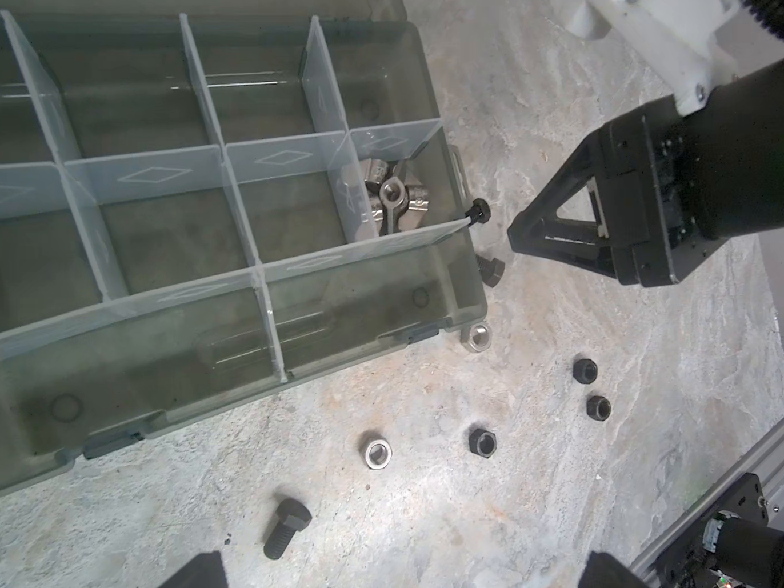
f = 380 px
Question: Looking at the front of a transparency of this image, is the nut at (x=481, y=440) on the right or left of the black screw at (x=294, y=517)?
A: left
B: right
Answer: B: right

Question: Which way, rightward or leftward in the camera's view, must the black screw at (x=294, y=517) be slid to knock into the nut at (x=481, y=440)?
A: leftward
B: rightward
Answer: B: rightward

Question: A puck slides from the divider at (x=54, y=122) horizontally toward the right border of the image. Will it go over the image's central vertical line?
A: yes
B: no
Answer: A: yes

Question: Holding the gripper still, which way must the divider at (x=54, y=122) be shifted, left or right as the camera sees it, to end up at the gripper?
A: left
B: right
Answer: B: right

